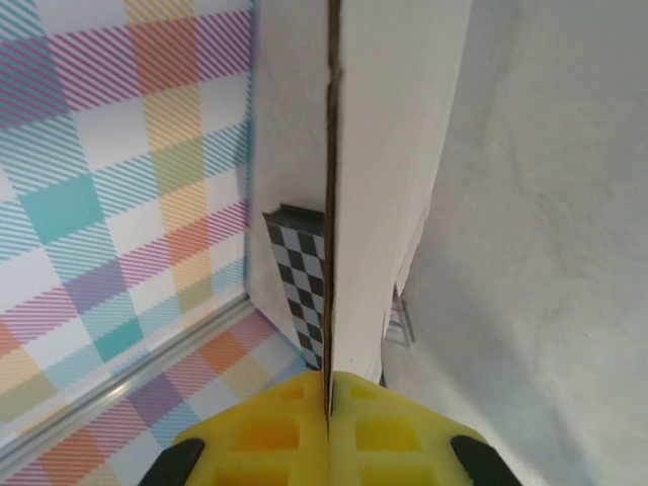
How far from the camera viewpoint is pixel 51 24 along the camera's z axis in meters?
0.407

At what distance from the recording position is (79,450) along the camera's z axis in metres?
0.770

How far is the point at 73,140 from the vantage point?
493 mm

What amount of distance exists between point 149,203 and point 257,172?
0.190 meters

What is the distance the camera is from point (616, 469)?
46.1 centimetres

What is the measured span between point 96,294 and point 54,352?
0.426 feet

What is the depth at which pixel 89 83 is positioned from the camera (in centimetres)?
46.7

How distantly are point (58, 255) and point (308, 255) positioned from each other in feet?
1.210

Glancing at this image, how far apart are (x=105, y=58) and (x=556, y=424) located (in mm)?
705

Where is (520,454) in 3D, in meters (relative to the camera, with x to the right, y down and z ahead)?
(0.287, 0.299, 0.561)

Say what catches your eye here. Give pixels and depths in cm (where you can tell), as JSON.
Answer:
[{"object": "paper box", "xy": [391, 151]}, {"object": "black-and-white checkered board", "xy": [299, 278], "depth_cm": 69.3}]

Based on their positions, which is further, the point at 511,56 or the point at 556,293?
the point at 556,293

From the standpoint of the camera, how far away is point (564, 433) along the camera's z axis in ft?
1.605

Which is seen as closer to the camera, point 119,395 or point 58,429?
point 58,429

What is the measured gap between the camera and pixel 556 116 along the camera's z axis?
34.1 centimetres

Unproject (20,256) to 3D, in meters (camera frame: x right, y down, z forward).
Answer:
(-0.405, 0.017, 0.535)

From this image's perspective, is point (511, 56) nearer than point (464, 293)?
Yes

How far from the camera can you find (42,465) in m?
0.744
